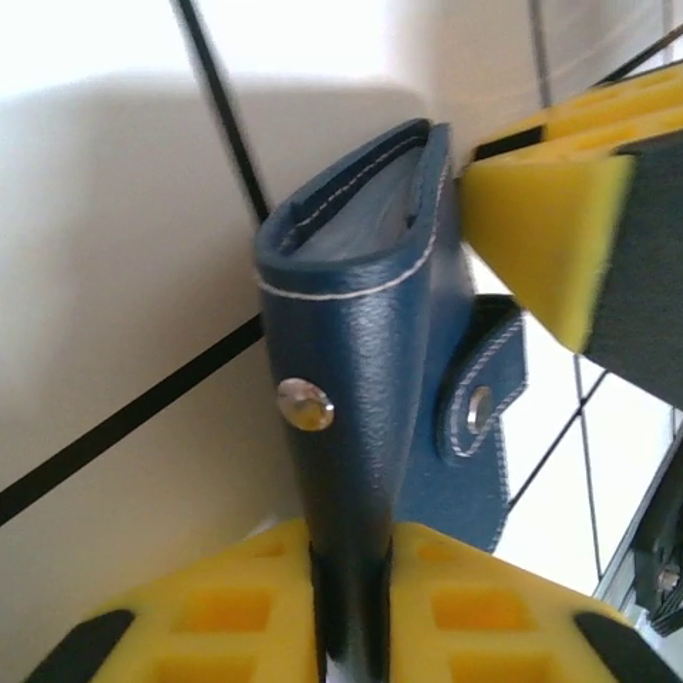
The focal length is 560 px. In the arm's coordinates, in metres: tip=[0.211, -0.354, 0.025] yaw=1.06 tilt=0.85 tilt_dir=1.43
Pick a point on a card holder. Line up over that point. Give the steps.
Card holder: at (349, 326)
Spot straight below the gripper: (287, 515)
Error right in the image: about -0.025 m, ignoring height (the point only appears right of the landing spot because of the viewpoint)
Error up in the image: about 0.042 m
Image right, in the arm's axes = (cos(yaw), sin(yaw)) = (cos(1.06), sin(1.06)) = (0.489, 0.872)
Image up, in the arm's axes = (-sin(yaw), cos(yaw)) = (-0.872, 0.489)
Move = error right * image right + error up * image up = -0.025 * (0.489, 0.872) + 0.042 * (-0.872, 0.489) = (-0.049, -0.001) m
New position = tip + move = (0.211, -0.354) + (-0.049, -0.001) = (0.162, -0.355) m
Distance to move = sqrt((-0.049)^2 + (-0.001)^2) = 0.049 m
Lined up before the move (within 0.02 m)? 0.049 >= 0.02, so no
